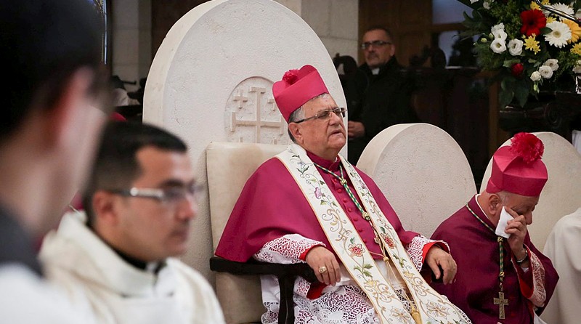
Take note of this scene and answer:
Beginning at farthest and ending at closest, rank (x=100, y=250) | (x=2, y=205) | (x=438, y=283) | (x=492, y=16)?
1. (x=492, y=16)
2. (x=438, y=283)
3. (x=100, y=250)
4. (x=2, y=205)

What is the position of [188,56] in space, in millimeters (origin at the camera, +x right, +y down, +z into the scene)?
(-500, -518, 7809)

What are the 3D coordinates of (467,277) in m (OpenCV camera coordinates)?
(0.94, 0.61, 8.52)

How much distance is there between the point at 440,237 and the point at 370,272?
1.50 m

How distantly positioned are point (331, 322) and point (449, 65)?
39.6 feet

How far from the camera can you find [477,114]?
18531 millimetres

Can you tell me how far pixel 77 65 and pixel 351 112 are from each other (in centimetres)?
1259

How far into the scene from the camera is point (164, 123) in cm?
755

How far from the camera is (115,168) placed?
188cm

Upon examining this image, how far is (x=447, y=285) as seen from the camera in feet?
28.4

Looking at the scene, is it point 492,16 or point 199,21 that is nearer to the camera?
point 199,21

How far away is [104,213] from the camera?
6.15ft

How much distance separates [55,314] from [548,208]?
10093 mm

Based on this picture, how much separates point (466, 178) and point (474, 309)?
266 centimetres

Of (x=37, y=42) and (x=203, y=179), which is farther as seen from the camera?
(x=203, y=179)

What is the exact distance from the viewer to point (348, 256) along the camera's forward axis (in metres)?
7.45

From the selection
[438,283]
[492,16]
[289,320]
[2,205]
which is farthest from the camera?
[492,16]

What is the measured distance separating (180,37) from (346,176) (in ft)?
4.17

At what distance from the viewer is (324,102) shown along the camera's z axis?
8.16 m

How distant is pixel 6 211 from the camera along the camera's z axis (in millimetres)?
1404

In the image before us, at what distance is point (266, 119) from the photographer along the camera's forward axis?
28.9ft

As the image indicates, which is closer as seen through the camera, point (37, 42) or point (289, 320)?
point (37, 42)

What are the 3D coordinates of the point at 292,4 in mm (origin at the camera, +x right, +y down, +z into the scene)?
(14, -1248, 12656)
